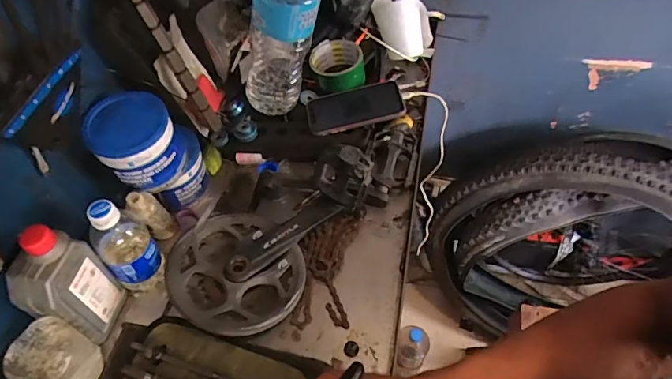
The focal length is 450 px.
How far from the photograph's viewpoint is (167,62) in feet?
2.010

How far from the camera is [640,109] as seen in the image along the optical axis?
3.323 feet

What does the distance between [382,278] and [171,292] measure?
10.82 inches

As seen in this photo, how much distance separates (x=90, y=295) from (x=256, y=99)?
1.221ft

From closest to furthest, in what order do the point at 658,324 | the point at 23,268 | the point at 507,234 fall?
1. the point at 658,324
2. the point at 23,268
3. the point at 507,234

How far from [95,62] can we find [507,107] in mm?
880

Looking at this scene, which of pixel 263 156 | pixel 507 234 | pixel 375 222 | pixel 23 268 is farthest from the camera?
pixel 507 234

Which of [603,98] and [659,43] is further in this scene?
[603,98]

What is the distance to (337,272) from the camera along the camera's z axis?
62.7 centimetres

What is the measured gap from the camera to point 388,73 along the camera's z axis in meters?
0.845

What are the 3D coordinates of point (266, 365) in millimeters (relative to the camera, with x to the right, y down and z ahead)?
(-85, 217, 558)

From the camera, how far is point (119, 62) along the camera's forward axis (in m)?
0.583

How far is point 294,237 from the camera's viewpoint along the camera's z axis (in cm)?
63.6

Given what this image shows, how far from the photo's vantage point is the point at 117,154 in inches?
21.50

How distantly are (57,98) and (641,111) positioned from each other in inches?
44.03

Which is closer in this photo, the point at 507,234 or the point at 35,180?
the point at 35,180

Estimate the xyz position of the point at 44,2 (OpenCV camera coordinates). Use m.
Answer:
(-0.275, -0.176, 0.429)

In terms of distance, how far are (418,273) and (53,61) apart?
1.273 meters

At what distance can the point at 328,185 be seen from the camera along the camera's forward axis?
0.658 metres

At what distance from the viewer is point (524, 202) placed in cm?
108.4

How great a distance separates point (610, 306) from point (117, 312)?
0.572 m

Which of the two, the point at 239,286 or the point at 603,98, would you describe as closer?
the point at 239,286

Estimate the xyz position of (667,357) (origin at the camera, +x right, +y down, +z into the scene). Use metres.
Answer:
(0.274, 0.138, 0.375)
